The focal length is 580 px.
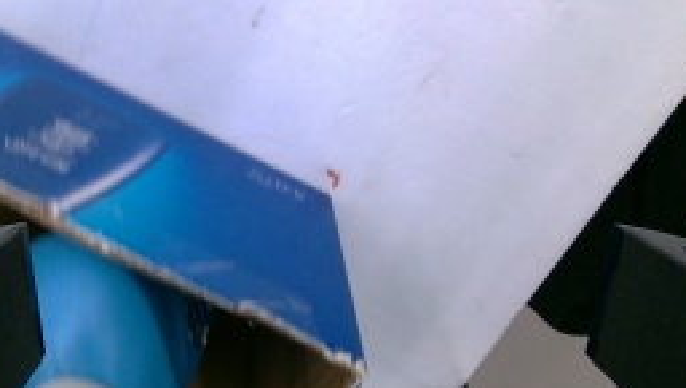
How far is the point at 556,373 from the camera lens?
48.83 inches

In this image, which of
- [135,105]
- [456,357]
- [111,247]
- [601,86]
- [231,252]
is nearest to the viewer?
[111,247]

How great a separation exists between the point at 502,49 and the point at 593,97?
57 millimetres

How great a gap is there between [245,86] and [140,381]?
18.1 cm

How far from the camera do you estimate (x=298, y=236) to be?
0.244 metres

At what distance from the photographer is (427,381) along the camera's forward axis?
0.380 metres

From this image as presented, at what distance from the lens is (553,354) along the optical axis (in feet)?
4.001

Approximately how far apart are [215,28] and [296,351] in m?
0.167

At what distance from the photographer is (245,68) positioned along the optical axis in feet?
0.997

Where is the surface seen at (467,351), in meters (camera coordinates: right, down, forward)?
(0.078, 0.101, 0.376)

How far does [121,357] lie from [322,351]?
6.0cm

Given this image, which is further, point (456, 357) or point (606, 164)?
point (456, 357)

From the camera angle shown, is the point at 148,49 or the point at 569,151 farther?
the point at 569,151

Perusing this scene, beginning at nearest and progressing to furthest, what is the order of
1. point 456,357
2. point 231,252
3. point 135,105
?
point 231,252
point 135,105
point 456,357

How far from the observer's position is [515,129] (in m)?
0.331

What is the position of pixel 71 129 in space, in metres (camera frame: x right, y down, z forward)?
(-0.104, -0.025, 0.213)

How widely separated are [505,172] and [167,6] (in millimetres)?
202

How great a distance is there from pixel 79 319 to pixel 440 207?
225 millimetres

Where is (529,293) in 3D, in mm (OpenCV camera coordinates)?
(111, 61, 367)

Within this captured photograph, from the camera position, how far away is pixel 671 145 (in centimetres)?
42.5

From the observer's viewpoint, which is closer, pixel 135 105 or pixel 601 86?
pixel 135 105

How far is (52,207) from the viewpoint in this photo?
6.06 inches

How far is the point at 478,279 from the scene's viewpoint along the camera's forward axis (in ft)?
1.178
